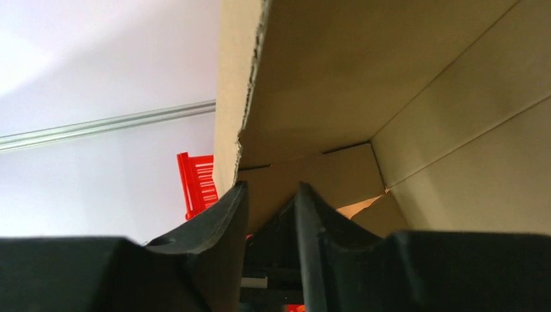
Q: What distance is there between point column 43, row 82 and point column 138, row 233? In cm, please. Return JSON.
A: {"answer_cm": 43.7}
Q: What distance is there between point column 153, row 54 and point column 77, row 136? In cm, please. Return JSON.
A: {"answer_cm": 41.3}
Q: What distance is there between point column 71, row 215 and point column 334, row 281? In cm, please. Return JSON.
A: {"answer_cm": 90.4}
